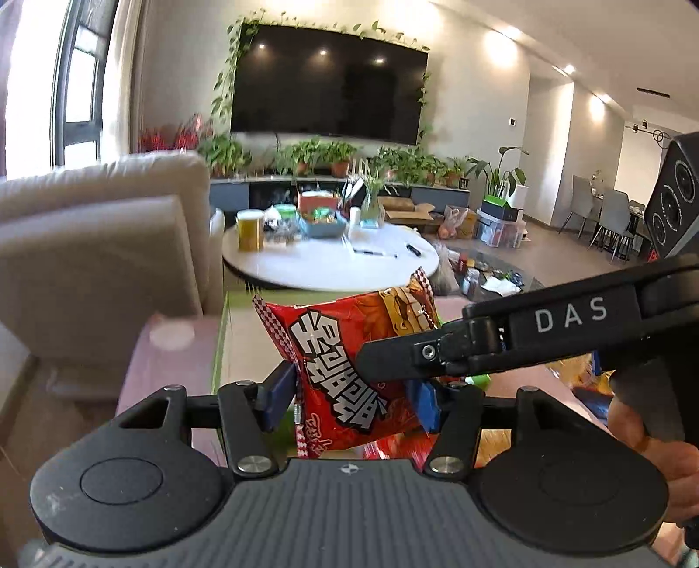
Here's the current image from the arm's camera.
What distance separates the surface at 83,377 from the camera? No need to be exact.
~66 cm
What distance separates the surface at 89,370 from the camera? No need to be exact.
~67 cm
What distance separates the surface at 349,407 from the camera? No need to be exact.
~14 cm
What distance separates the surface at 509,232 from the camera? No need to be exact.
~266 cm
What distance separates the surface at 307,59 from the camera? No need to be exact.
~200 cm
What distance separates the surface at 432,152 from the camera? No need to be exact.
~275 cm
